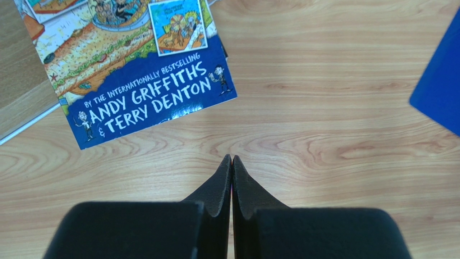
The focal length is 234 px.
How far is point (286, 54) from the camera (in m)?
0.266
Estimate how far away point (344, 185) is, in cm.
29.3
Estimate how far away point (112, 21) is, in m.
0.173
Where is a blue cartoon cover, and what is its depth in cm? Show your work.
Position in the image: (135, 70)
Edge pixels: (47, 75), (213, 19)
Size in the image = √((213 - 47)² + (75 - 19)²) = 175 px
Actual size ≈ 13.2 cm
Distance = focal length · actual size / size in the image = 234 · 13.2 / 175 = 17.7 cm
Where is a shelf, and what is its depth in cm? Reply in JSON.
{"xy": [16, 91], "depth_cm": 22.3}
